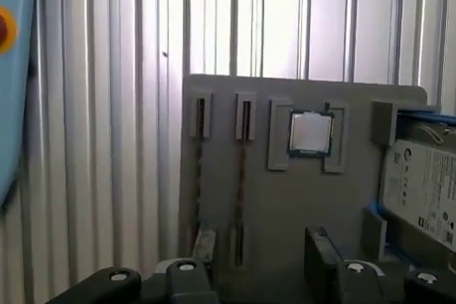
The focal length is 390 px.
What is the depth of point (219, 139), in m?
0.328
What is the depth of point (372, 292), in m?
0.097
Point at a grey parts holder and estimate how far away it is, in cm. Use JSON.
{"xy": [250, 187], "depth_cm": 33.4}
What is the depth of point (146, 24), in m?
0.327
